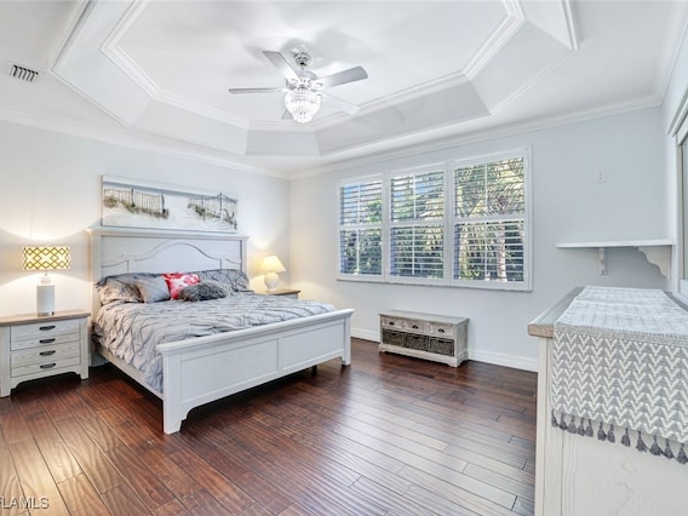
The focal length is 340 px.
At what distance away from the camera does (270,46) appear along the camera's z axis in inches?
103

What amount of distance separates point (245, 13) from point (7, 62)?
1.85m

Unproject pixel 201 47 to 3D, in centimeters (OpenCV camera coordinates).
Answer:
(-108, -160, 264)

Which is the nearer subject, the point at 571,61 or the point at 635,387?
the point at 635,387

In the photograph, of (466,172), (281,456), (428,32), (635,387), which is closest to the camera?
(635,387)

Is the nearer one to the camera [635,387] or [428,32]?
[635,387]

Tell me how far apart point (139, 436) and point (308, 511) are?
1.36 metres

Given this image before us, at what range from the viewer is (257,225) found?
5.33 m

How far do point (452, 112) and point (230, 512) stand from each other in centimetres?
357

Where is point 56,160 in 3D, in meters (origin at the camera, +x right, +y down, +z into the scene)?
(-2.91, -0.99, 3.57)

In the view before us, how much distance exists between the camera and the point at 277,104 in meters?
3.70

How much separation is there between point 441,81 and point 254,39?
1.67 m

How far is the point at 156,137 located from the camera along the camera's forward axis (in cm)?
402

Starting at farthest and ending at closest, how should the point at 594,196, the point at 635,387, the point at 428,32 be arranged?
the point at 594,196, the point at 428,32, the point at 635,387

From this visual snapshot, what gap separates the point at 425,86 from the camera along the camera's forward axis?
3.25 metres

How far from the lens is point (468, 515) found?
1573mm

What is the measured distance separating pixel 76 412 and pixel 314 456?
1.95 metres

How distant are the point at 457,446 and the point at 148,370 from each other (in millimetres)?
2176

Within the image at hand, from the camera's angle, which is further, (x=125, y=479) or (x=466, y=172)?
(x=466, y=172)

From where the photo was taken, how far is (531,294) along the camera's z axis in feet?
11.3

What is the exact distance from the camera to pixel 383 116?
3.80 m

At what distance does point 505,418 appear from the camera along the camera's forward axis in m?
2.47

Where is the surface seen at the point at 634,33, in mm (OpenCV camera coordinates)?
(1814, -1403, 2102)
